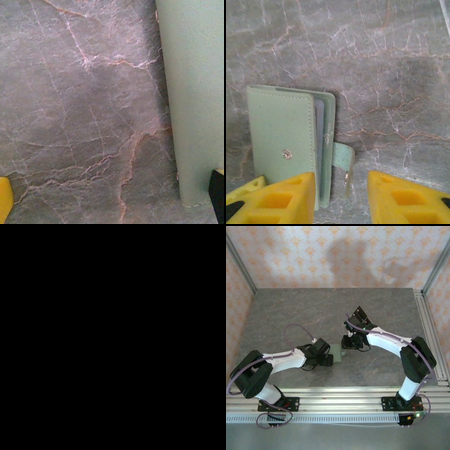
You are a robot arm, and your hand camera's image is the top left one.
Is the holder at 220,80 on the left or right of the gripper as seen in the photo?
right
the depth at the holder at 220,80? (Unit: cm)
8.2
